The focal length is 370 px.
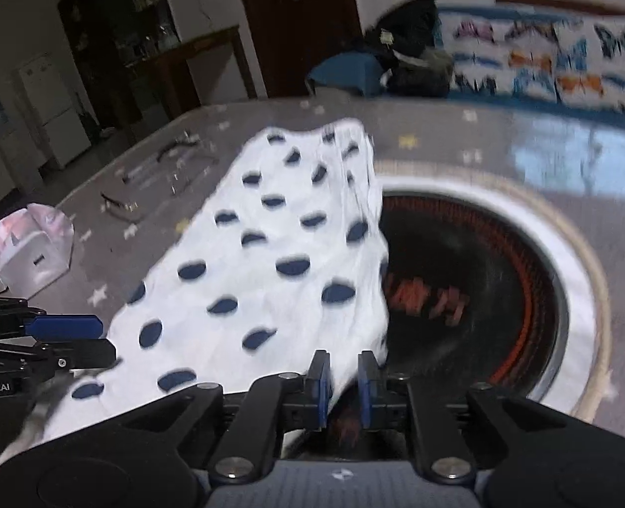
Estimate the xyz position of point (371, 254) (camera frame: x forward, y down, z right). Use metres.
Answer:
(0.229, 0.000, 0.037)

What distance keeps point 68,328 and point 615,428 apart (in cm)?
33.4

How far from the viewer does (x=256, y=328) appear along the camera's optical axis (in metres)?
0.21

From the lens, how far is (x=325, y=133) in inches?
14.66

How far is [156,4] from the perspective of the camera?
2.74m

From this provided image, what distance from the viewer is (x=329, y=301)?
20.8 centimetres

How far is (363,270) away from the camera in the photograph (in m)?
0.22

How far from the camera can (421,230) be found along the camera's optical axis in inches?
10.60

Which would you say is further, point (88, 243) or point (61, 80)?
point (61, 80)

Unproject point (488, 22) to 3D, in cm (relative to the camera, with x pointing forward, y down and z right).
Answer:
(136.6, -111.4, 80.5)

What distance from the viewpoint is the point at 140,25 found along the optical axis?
303.7 centimetres

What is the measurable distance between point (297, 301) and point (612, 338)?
190mm

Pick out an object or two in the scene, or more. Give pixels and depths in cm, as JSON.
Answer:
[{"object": "round black inset", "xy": [482, 284], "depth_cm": 21.6}]

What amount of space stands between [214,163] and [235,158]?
2.8cm

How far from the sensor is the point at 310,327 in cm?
19.2

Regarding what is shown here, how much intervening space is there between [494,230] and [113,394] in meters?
0.28

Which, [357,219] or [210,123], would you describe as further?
[210,123]
